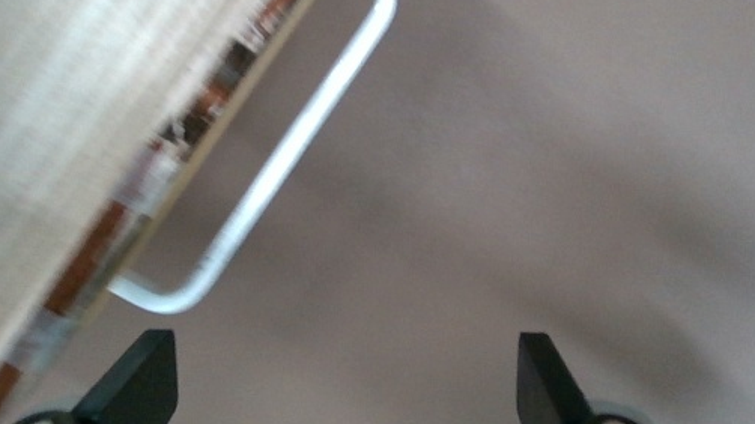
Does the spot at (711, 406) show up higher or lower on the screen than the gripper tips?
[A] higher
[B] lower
[B]

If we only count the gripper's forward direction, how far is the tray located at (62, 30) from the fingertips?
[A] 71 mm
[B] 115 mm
[B]

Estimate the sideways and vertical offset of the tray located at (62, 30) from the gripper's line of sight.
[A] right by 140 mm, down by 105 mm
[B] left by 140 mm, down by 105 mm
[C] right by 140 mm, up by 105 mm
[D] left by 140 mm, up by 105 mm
[D]

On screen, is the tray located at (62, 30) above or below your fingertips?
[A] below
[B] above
[B]

